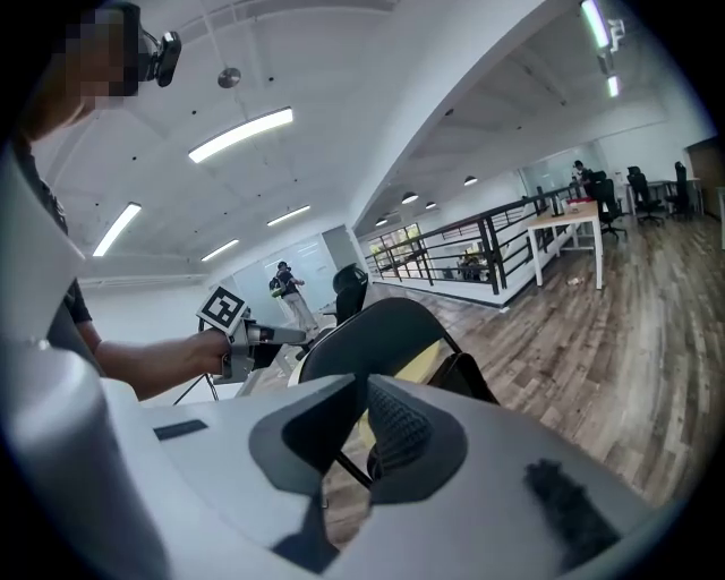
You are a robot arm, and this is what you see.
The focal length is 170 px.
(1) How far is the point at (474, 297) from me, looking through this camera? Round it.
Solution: It's roughly 1.9 meters from the lens.
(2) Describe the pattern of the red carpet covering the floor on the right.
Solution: The floor on the right isn't red carpet; it has grey-brown wood-look planks.
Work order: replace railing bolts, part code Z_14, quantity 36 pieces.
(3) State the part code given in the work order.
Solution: The part code is Z_14.
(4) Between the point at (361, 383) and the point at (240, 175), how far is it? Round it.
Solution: Around 4.4 meters, point to point.
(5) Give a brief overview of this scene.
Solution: This is a wide, fisheye view of a bright, open office with white walls, long ceiling lights and a dark railing. A gripper's jaws fill the foreground, with a black chair just beyond them and a person's arm holding a device with a square black-and-white marker on the left. Other people, desks and black office chairs are visible farther back.
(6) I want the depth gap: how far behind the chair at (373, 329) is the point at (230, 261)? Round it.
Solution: That's about 4.1 meters.
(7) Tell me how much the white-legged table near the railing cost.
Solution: Can't tell from a photo.
